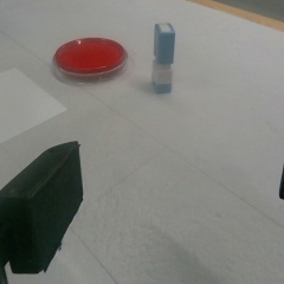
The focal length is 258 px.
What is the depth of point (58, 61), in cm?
27.0
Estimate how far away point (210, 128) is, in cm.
22.5
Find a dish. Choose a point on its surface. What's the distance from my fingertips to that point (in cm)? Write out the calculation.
Where the fingertips would meet: pixel (178, 156), depth ≈ 11.2 cm
Dish: pixel (90, 57), depth ≈ 28.0 cm
Forward = object depth − fingertip depth = 28.0 − 11.2 = 16.8 cm
Right of the fingertips ≈ -8.2 cm
Down from the fingertips ≈ -9.8 cm
Straight-line distance = √(forward² + right² + down²) = √(16.8² + (-8.2)² + (-9.8)²) = 21.1 cm
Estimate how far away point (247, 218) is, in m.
0.166
